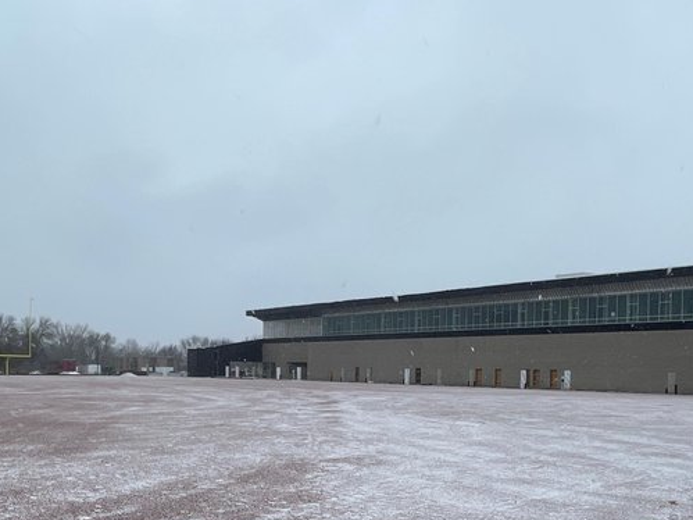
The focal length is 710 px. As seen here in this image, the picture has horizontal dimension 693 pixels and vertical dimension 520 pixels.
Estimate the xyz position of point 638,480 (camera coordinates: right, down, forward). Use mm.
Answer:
(3544, 2725, 8286)

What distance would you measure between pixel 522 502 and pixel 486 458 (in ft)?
11.1

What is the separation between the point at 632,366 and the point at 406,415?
36.4m

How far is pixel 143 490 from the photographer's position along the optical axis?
23.2 feet

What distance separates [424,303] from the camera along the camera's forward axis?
219ft

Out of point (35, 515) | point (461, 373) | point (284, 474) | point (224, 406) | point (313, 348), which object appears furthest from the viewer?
point (313, 348)

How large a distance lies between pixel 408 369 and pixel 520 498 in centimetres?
5974

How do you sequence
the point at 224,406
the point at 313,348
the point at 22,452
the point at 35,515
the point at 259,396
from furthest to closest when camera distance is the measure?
the point at 313,348 → the point at 259,396 → the point at 224,406 → the point at 22,452 → the point at 35,515

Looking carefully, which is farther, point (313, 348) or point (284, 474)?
point (313, 348)

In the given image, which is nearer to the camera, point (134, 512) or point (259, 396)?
point (134, 512)

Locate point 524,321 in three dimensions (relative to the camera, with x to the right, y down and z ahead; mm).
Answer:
(14739, 5685, 58806)

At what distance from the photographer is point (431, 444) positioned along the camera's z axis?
11894mm

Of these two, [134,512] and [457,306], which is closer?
[134,512]

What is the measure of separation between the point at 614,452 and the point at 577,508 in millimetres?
5222

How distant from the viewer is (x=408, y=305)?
223ft

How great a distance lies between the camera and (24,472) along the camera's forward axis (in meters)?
8.14

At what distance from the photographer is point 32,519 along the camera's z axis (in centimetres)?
567

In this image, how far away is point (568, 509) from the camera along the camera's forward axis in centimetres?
648

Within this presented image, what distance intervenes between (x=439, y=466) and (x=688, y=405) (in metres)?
24.1

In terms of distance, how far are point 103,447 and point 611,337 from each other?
4738 centimetres

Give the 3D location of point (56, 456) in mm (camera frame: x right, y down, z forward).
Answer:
(-4053, 2807, 9532)

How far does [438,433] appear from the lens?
14.0 meters

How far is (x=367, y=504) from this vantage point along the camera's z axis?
652cm
